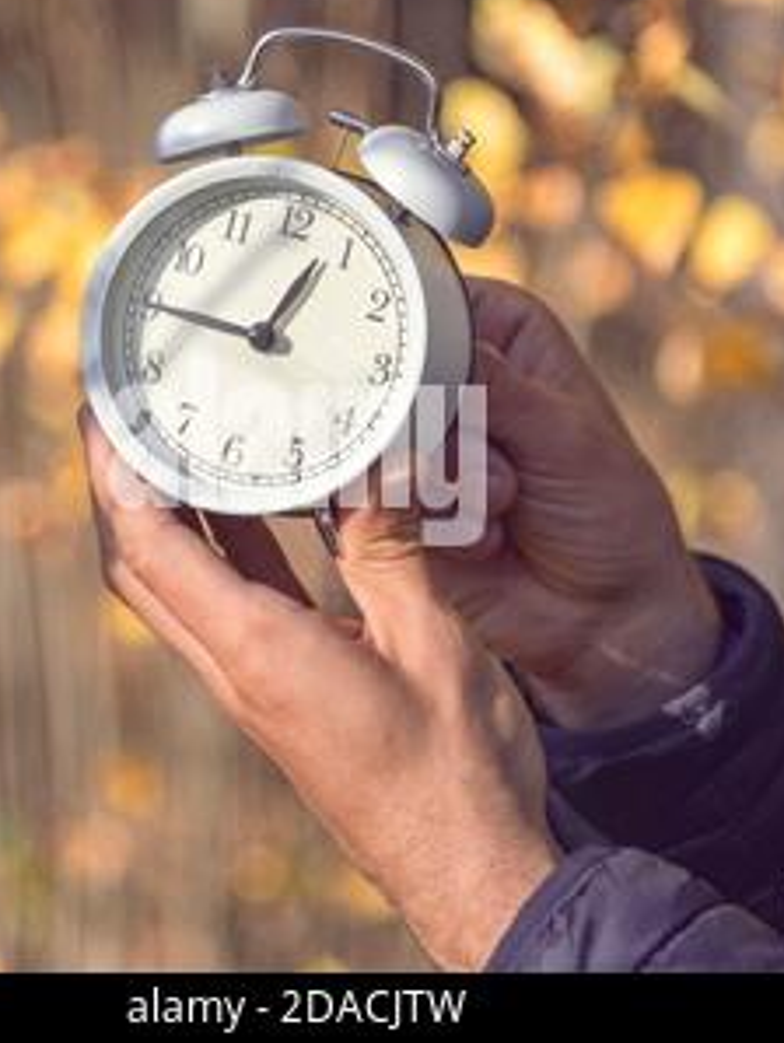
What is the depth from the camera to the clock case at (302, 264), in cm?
127.3
